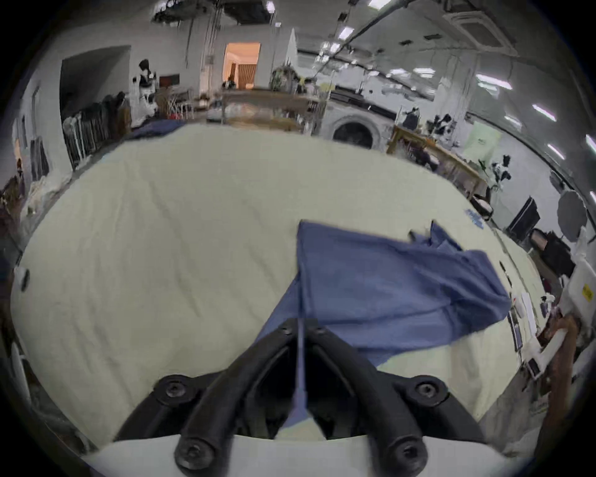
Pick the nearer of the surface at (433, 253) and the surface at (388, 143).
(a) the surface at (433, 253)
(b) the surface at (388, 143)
a
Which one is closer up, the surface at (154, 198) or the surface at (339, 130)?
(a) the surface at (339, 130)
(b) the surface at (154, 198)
b
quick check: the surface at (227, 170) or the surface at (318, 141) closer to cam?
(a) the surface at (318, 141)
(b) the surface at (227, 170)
b
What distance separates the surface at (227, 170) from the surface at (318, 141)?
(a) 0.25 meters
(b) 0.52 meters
b
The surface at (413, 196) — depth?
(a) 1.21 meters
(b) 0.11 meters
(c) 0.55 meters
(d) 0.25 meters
c
